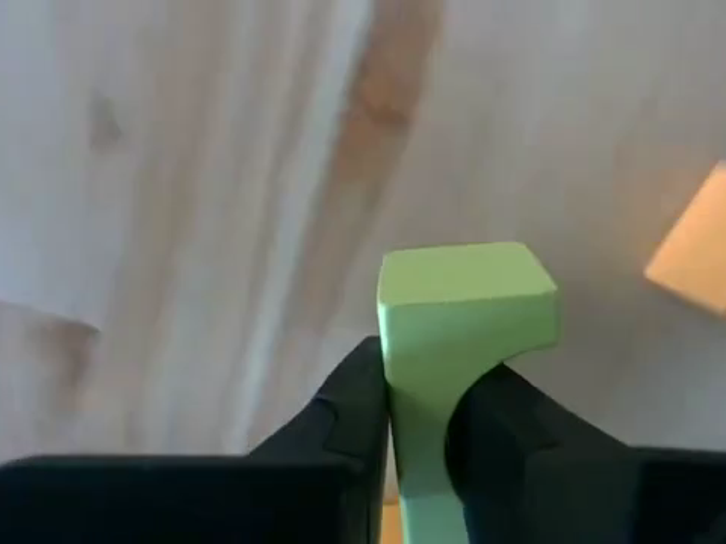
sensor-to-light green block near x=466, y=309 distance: 78 mm
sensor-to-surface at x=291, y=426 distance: 67 mm
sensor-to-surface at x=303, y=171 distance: 110 mm
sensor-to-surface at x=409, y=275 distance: 89 mm
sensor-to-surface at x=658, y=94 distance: 105 mm
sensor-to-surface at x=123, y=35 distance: 103 mm
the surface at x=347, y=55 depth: 104 mm
